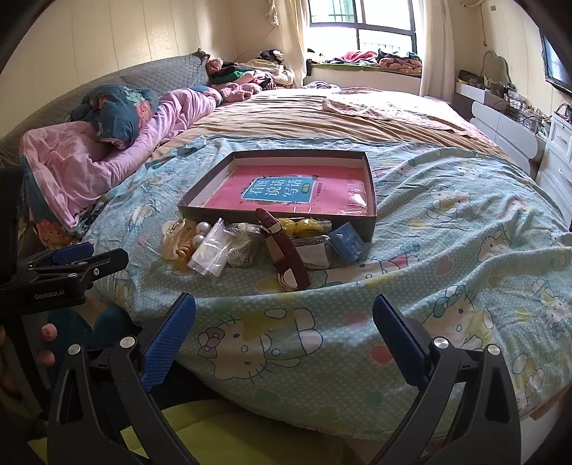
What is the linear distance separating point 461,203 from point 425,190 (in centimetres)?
7.7

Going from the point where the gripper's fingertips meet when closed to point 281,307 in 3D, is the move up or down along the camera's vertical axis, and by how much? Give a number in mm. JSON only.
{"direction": "down", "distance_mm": 34}

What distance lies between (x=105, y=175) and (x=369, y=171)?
69.2 cm

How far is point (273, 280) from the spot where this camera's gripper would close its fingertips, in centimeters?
12.2

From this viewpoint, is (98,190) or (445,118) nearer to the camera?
(98,190)

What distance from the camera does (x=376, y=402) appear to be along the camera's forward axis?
0.457ft

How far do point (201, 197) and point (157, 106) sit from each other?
0.697 m

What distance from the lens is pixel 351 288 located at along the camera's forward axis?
0.203 meters

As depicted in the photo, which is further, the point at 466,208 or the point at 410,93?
the point at 410,93

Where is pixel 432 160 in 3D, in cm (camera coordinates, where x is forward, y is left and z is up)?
(41.8, -35.6, 18.0)

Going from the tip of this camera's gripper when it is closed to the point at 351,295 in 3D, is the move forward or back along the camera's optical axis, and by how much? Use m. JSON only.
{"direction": "forward", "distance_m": 0.073}

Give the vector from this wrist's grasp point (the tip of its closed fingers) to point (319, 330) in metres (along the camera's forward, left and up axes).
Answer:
(0.064, -0.032, -0.054)

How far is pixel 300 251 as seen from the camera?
0.816 feet

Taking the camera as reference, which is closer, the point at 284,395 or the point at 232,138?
the point at 284,395

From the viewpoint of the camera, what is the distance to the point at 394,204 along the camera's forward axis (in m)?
0.325

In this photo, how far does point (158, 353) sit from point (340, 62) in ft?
10.510

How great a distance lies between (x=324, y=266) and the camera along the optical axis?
25.0 cm

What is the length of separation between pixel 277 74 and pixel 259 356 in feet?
8.424

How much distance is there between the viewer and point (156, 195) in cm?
45.4

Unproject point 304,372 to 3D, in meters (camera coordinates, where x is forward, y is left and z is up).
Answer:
(0.175, -0.019, -0.127)

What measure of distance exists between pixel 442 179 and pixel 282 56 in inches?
107.30

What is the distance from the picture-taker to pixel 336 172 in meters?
0.423

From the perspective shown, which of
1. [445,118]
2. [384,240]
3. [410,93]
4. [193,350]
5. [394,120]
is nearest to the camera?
[193,350]

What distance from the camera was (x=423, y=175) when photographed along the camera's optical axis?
0.363 m

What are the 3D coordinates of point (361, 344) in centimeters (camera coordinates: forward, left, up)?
(16.7, -6.8, -9.6)

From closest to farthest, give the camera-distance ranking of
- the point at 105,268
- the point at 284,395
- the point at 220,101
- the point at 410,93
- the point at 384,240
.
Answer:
the point at 105,268 < the point at 284,395 < the point at 384,240 < the point at 220,101 < the point at 410,93

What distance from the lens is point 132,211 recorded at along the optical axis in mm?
413
